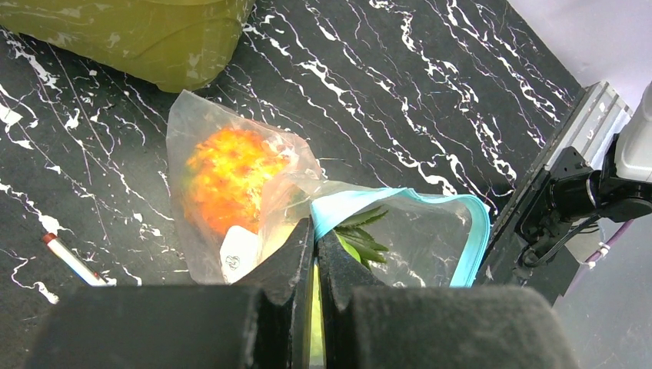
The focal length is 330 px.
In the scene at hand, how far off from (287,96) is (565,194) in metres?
0.403

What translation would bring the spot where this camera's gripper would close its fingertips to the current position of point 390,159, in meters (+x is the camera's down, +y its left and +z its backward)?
(-0.054, -0.090, -0.269)

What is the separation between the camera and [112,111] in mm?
325

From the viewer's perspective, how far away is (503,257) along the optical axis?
44.2 centimetres

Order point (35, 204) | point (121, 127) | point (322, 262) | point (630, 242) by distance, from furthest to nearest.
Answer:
point (630, 242) > point (121, 127) > point (35, 204) > point (322, 262)

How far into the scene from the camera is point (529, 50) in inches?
22.22

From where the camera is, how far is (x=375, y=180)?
1.328 feet

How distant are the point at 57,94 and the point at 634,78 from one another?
0.846m

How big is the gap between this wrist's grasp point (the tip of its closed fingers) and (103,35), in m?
0.238

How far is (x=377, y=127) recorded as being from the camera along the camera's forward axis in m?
0.423

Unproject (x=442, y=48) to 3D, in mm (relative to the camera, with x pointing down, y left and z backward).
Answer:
(-210, -184, -496)

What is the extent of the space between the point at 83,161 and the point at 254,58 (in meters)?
0.209

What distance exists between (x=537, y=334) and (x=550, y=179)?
0.567 meters

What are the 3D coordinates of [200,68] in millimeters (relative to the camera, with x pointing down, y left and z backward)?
(-110, 110, -305)

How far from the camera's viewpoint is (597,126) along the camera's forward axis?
57.7 cm

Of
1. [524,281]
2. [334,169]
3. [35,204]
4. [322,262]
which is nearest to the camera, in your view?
[322,262]

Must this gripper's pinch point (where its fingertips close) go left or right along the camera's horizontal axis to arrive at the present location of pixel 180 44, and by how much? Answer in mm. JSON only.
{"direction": "left", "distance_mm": 107}

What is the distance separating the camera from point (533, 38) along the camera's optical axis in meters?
0.576

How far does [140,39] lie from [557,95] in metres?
0.626

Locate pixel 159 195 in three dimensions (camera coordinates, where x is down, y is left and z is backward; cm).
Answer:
(0.8, 15.6, -32.1)

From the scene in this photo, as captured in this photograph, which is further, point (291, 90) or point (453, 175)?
point (453, 175)

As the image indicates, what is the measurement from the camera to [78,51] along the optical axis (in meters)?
0.294

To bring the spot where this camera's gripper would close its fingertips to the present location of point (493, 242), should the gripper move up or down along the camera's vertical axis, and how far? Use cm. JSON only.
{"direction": "down", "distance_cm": 5.5}

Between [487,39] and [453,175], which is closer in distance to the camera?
[453,175]

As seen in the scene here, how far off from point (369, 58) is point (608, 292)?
0.494 metres

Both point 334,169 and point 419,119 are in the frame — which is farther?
point 419,119

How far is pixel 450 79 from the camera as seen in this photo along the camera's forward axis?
1.594ft
